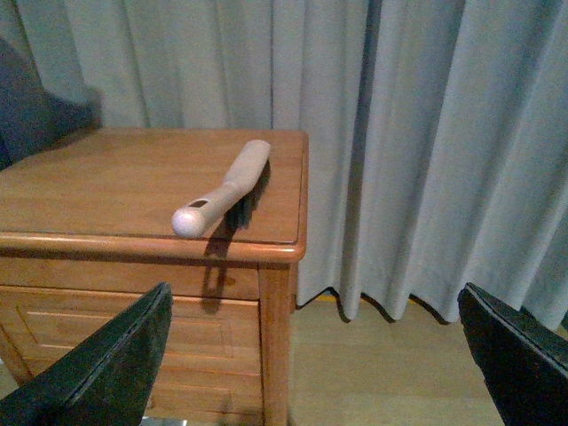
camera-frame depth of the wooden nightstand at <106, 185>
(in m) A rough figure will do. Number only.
0.52
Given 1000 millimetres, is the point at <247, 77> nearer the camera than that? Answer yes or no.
yes
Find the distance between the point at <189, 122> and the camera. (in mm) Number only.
769
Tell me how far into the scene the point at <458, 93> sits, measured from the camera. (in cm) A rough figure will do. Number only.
66
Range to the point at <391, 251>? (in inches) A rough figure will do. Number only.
37
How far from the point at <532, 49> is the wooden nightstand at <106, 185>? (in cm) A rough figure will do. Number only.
76
